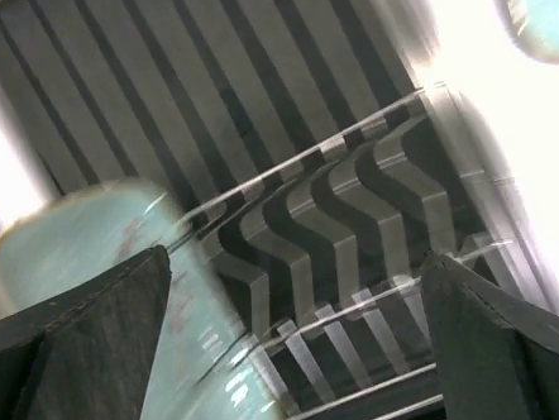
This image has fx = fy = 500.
how about the surface at (x=10, y=96), is it farther than 0.7 m from the camera
Options: Yes | No
Answer:
No
Which is the more faraway one, the surface at (x=34, y=53) or the surface at (x=235, y=9)?
Options: the surface at (x=235, y=9) | the surface at (x=34, y=53)
Answer:
the surface at (x=34, y=53)
I need the actual distance from the surface at (x=558, y=122) to the surface at (x=10, y=96), not the on-screen one.
Options: 0.96 m | 0.39 m | 0.61 m
Answer:
0.39 m
Estimate the camera's range to the surface at (x=369, y=218).
Options: 0.31 m | 0.19 m
Answer:
0.31 m
